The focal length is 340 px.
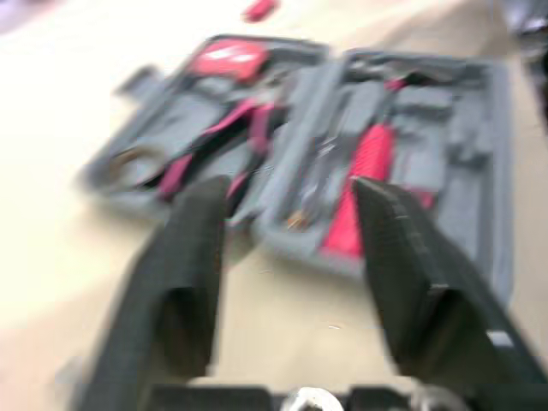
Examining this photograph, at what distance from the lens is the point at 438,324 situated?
6.5cm

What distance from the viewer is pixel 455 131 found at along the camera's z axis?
0.226m

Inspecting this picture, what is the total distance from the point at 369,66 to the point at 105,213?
0.230 m

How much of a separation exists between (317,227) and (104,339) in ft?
0.461

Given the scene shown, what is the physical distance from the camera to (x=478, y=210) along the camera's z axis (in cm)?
19.3

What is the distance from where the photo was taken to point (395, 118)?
0.245 meters

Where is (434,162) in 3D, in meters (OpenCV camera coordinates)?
(0.099, -0.026, 0.203)

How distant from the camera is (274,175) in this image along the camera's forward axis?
0.207 metres

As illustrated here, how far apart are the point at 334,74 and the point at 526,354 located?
235mm

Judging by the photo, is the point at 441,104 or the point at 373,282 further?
the point at 441,104

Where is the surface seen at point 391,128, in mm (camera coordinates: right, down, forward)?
(84, -54, 236)

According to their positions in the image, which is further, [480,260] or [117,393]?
[480,260]

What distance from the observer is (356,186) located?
0.103m

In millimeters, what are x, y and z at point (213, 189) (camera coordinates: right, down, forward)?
(-16, -4, 88)

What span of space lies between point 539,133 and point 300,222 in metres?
0.203

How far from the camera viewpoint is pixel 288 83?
10.33 inches

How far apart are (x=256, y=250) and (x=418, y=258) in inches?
5.64

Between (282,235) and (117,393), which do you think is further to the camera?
(282,235)

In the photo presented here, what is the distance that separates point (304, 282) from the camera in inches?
7.10

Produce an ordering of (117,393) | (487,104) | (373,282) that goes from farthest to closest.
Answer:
(487,104) > (373,282) > (117,393)

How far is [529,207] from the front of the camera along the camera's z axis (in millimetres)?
198

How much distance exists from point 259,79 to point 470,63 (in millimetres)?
161

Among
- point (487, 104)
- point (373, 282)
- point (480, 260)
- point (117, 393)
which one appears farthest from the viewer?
point (487, 104)
